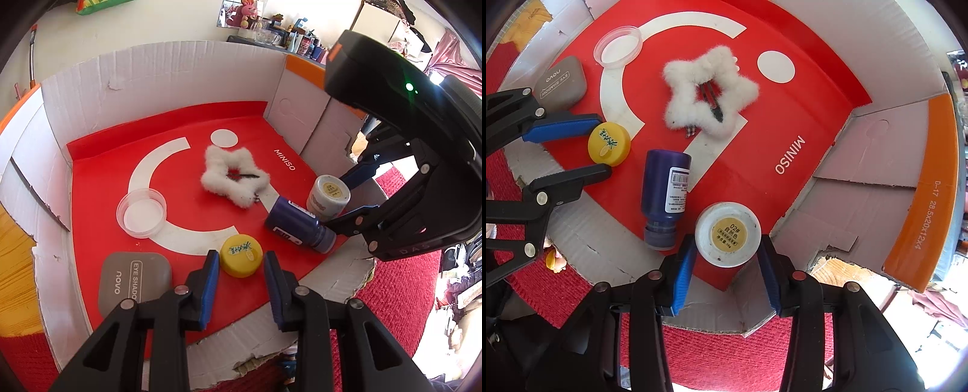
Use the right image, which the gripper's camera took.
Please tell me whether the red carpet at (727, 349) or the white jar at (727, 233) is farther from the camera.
The red carpet.
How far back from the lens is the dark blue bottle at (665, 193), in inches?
3.7in.
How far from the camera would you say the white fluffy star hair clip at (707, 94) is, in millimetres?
102mm.
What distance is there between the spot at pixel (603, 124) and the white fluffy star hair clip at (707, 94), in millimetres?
68mm.
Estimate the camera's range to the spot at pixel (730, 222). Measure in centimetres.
8.5cm.
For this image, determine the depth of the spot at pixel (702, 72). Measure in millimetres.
94mm.
